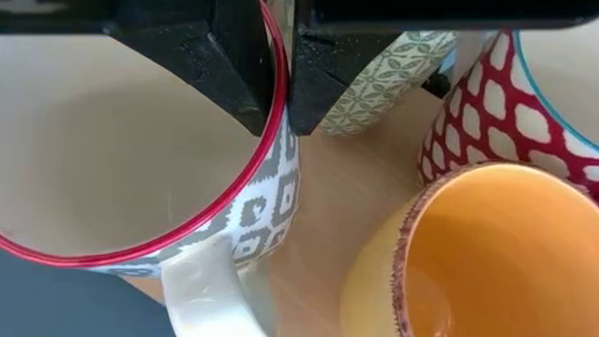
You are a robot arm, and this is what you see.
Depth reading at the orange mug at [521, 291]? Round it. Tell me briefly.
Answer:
The depth of the orange mug at [521, 291] is 6 in.
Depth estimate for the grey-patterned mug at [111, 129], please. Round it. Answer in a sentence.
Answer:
The camera sees the grey-patterned mug at [111, 129] at a depth of 6 in.
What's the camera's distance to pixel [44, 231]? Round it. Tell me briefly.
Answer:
Pixel [44, 231] is at a depth of 4 in.
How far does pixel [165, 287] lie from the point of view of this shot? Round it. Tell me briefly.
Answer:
The range from the camera to pixel [165, 287] is 4 in.
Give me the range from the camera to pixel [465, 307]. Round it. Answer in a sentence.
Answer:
The distance between the camera and pixel [465, 307] comes out to 7 in.
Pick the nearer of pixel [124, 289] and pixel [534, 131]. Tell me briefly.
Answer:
Depth-wise, of pixel [124, 289] and pixel [534, 131], the nearer is pixel [534, 131].
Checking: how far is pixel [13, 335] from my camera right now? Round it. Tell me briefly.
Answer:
The photo places pixel [13, 335] at a depth of 9 in.
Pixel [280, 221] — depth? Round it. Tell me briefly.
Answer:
Pixel [280, 221] appears at a camera distance of 5 in.
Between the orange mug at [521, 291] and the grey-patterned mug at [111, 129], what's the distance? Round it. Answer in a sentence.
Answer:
A straight line from the orange mug at [521, 291] to the grey-patterned mug at [111, 129] would be 7 in long.
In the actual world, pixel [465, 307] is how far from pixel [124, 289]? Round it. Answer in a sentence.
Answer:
The real-world distance between pixel [465, 307] and pixel [124, 289] is approximately 7 in.
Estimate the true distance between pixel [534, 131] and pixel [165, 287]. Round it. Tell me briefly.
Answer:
Pixel [534, 131] and pixel [165, 287] sit about 5 in from each other.
